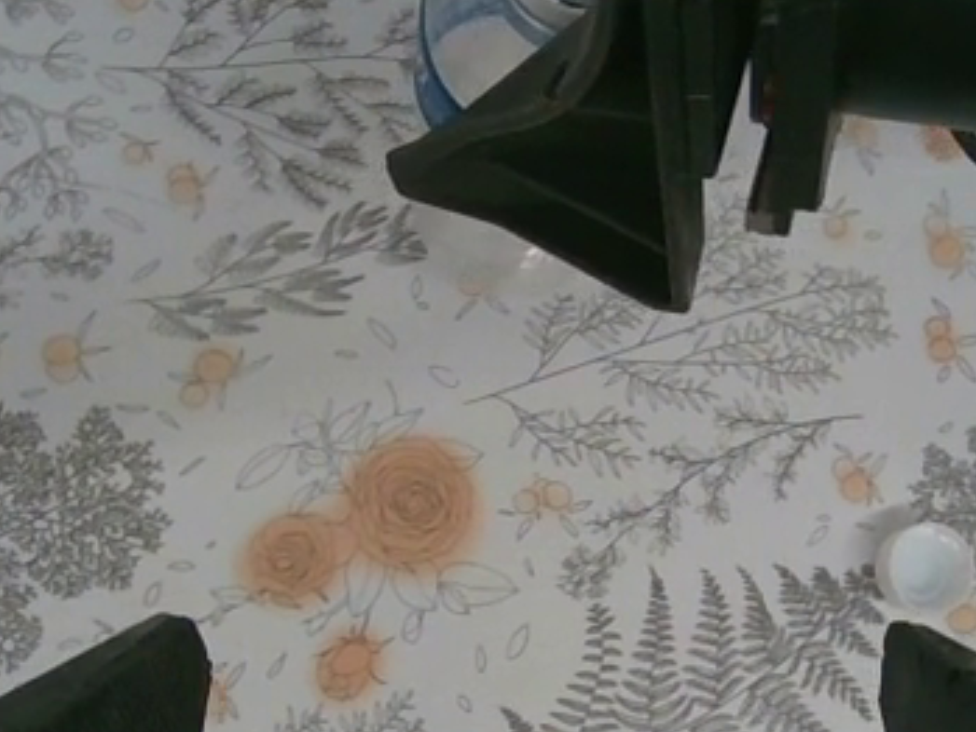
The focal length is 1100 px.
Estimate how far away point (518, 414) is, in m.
0.368
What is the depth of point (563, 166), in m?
0.234
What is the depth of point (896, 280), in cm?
39.3
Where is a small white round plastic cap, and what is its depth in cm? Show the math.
Location: (929, 562)
Edges: (882, 593), (969, 549)
Size in pixels = sqrt((969 - 882)^2 + (593 - 549)^2) = 97 px
Real size ≈ 3.4 cm
Depth = focal length * real size / size in pixels = 1100 * 3.4 / 97 = 38.6 cm
